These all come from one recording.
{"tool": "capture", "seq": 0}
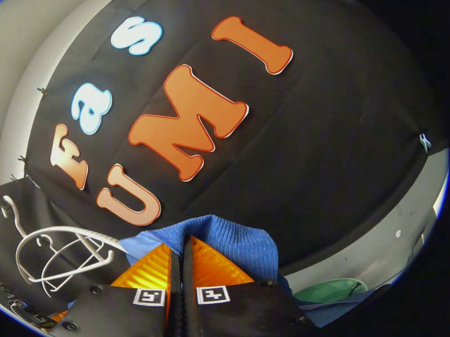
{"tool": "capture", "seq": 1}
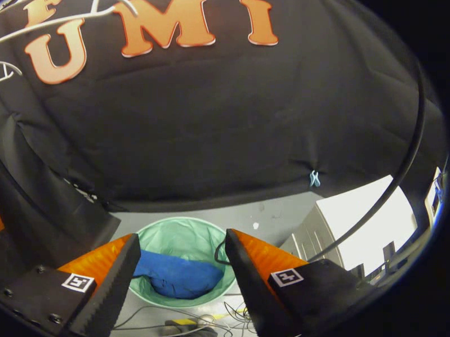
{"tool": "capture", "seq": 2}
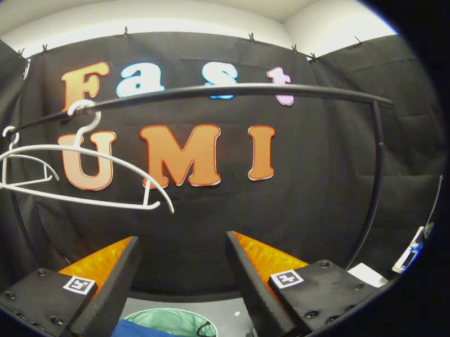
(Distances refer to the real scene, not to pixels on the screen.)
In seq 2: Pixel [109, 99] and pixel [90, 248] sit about 95.8 cm from each other.
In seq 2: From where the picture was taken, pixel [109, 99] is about 65.6 cm away.
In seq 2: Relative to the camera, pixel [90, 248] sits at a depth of 72.7 cm.
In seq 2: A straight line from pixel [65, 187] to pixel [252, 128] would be 103.4 cm long.
